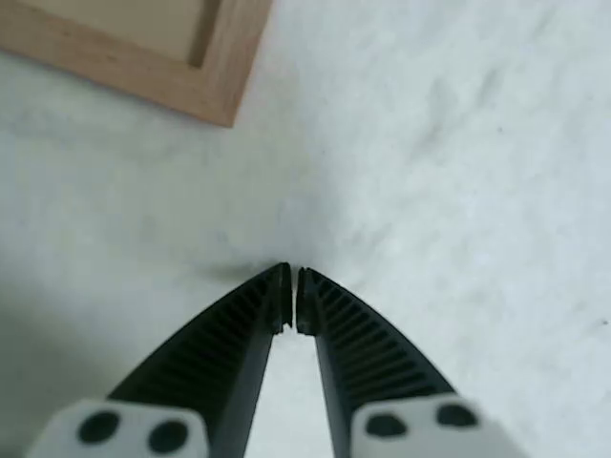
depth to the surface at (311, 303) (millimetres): 110
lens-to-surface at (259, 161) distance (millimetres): 111
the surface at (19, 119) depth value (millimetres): 104
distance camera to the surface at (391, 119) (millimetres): 111
